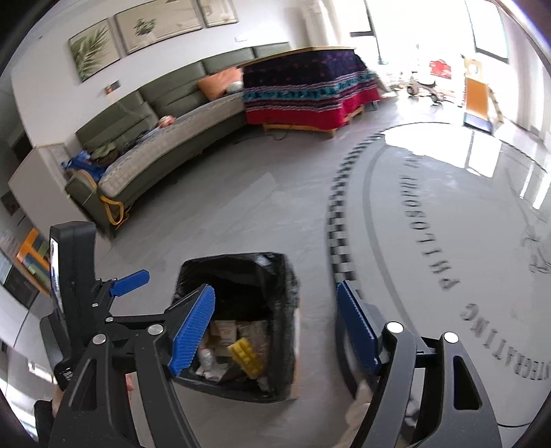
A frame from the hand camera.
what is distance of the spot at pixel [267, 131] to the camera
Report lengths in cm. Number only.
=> 178.0
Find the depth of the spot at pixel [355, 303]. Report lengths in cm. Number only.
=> 9.4
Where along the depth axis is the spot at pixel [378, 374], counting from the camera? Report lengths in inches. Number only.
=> 2.4
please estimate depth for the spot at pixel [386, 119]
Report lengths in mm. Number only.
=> 1506
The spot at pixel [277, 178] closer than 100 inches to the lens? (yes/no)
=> yes
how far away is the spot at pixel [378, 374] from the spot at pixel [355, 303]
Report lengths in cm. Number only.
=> 3.9
